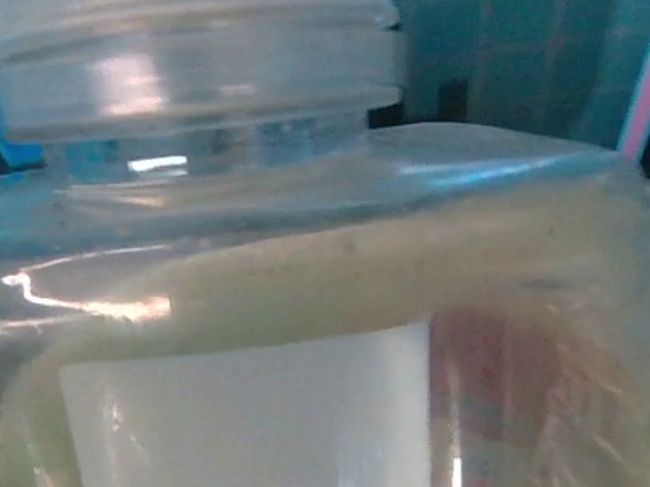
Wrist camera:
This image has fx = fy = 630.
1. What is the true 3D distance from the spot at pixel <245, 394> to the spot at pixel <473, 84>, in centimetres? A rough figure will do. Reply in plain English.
The segment joining the spot at pixel <245, 394> and the spot at pixel <473, 84> has a length of 31 cm.
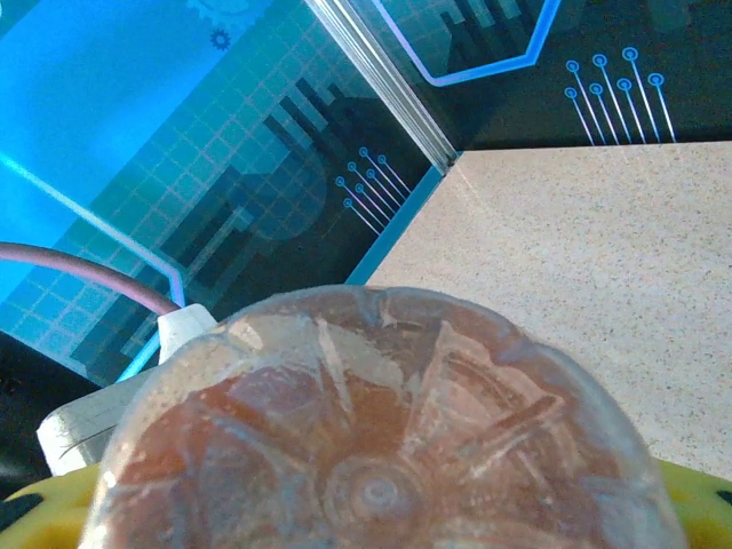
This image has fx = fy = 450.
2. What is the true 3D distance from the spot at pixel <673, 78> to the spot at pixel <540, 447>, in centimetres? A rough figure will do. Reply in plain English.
The segment joining the spot at pixel <673, 78> and the spot at pixel <540, 447> has a length of 60 cm.
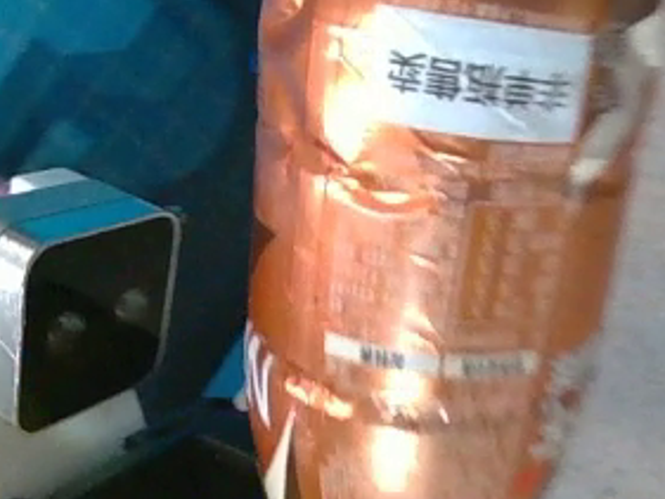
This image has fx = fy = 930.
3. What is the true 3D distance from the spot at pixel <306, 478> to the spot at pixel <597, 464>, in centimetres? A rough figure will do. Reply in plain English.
The segment joining the spot at pixel <306, 478> and the spot at pixel <597, 464> has a length of 39 cm.
